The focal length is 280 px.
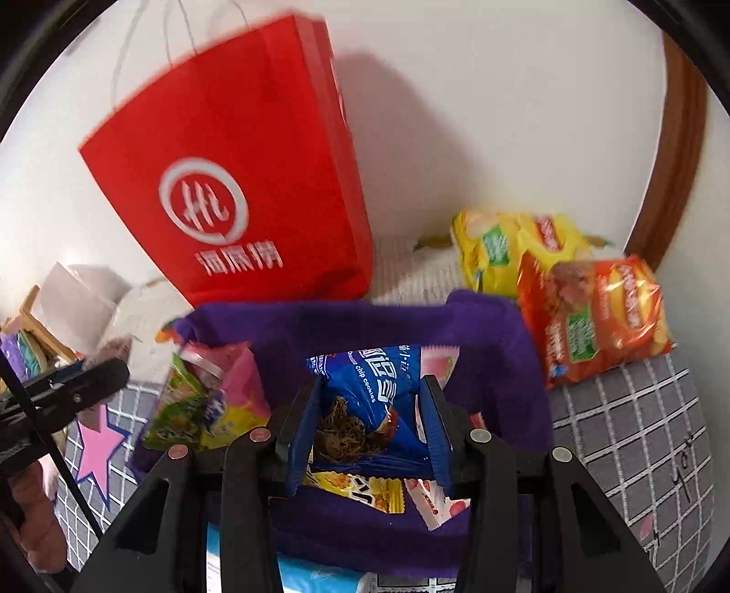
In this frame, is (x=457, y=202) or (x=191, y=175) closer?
(x=191, y=175)

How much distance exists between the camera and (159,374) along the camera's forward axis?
0.278 meters

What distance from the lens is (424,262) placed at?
329 millimetres

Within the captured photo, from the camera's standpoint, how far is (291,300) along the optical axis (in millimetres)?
283

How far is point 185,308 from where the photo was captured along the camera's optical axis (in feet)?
1.147

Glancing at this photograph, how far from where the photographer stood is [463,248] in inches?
11.13

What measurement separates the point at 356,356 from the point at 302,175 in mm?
133

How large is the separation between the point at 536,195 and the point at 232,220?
1.173ft

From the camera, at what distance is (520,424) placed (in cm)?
16.8

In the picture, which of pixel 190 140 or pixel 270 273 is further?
pixel 270 273

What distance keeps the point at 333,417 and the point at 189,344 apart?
19.9 centimetres

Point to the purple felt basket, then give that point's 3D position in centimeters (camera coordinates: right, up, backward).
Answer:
(493,365), at (9.9, -4.5, -20.8)

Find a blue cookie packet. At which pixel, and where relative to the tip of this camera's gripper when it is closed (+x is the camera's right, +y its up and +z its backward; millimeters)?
(365, 392), offset (-3, 3, 18)

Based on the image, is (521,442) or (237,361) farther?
(237,361)

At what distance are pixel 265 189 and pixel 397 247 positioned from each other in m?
0.204

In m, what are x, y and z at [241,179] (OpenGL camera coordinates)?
(-0.093, 0.094, -0.172)

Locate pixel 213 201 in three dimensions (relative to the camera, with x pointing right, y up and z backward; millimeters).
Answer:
(-123, 85, -184)

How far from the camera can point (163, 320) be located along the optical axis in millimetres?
341

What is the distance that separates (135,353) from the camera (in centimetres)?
30.8
